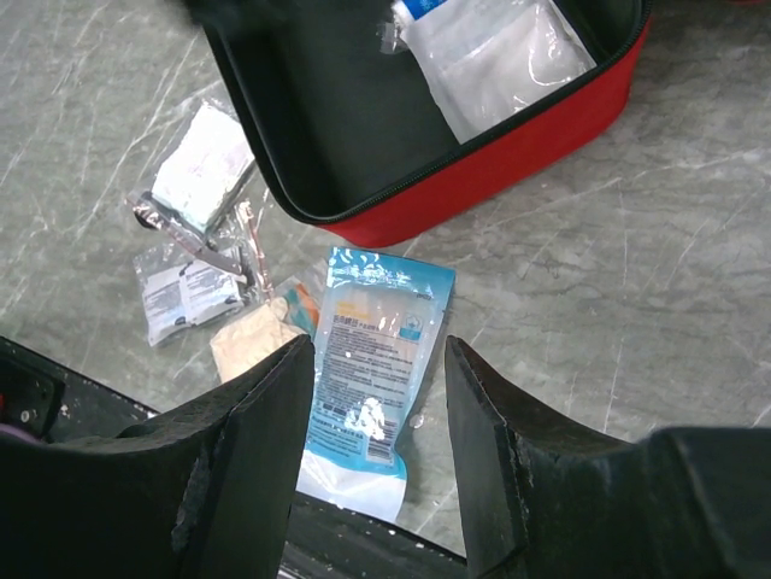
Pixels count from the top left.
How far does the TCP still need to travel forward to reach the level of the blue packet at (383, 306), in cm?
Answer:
12.2 cm.
